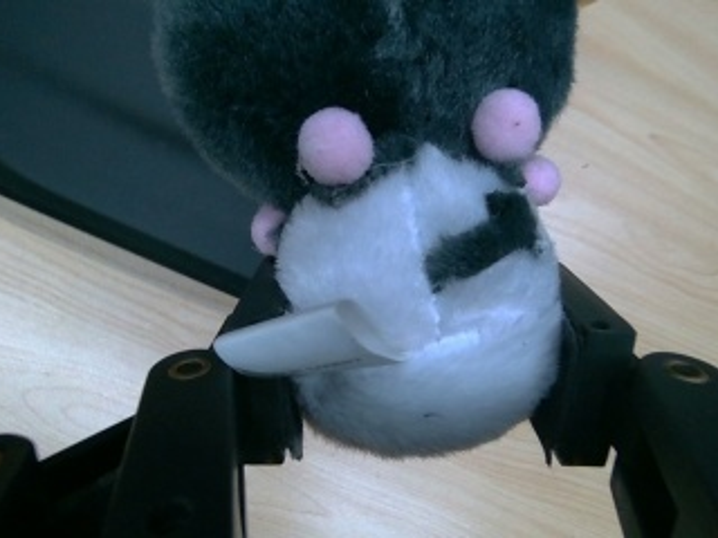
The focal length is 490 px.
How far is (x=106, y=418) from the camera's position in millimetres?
261

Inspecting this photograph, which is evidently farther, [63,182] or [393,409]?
[63,182]

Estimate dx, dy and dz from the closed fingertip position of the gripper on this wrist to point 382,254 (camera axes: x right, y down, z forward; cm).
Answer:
(-0.7, -0.9, -4.1)

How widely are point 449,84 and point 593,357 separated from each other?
0.155 feet

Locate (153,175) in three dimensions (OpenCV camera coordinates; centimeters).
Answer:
(-11.1, -5.0, 26.5)

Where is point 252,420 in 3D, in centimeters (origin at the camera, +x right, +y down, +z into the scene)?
(-1.7, 2.4, 7.8)

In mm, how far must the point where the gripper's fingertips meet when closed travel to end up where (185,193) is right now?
194

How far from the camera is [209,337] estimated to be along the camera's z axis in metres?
0.269

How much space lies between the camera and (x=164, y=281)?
267 mm

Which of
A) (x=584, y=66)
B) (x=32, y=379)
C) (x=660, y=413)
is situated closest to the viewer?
(x=660, y=413)

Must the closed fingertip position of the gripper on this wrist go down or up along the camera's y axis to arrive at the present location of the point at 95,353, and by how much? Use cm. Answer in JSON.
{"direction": "down", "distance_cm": 3.8}

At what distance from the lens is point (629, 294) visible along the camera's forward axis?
30.8 cm

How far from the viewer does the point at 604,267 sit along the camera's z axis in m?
0.306

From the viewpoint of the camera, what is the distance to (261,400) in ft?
0.254

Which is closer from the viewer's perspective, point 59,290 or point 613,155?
point 59,290

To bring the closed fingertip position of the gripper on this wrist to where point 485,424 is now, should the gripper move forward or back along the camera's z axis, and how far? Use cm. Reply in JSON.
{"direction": "back", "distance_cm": 3.6}

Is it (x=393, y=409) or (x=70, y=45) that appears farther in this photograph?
(x=70, y=45)

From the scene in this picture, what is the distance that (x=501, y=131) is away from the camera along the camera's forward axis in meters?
0.071

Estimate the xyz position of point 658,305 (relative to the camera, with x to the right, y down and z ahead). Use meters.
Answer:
(0.194, 0.024, 0.311)

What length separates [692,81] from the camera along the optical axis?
1.055 ft

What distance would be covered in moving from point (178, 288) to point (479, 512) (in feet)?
0.715

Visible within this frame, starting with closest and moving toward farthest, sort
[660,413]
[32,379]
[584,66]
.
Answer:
[660,413]
[32,379]
[584,66]

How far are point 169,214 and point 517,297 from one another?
234 mm

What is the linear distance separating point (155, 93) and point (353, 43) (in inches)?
9.22

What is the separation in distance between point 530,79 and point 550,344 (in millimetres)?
43

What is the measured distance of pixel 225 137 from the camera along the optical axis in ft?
0.263

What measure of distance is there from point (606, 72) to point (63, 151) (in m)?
0.327
